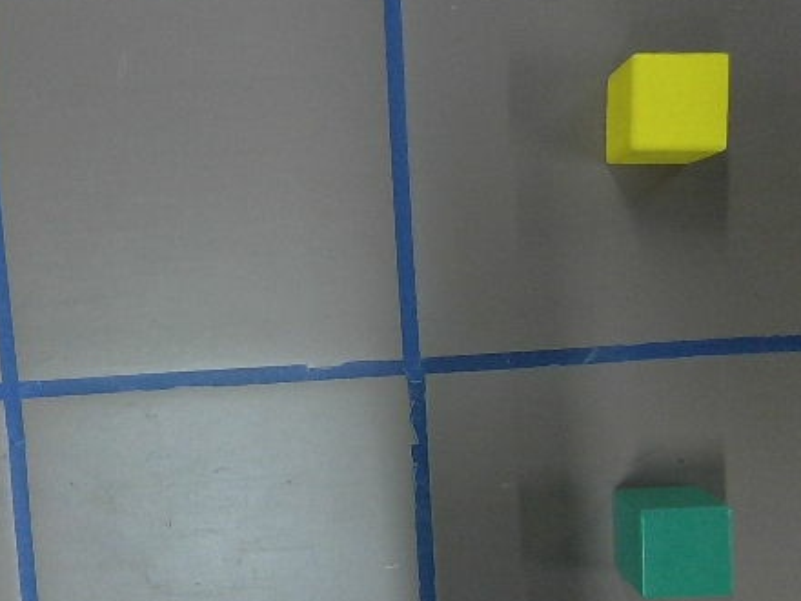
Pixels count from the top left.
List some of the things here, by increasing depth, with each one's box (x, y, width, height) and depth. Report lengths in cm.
1. yellow cube: [606, 53, 124, 111]; 43.3 cm
2. green cube: [613, 486, 121, 113]; 44.8 cm

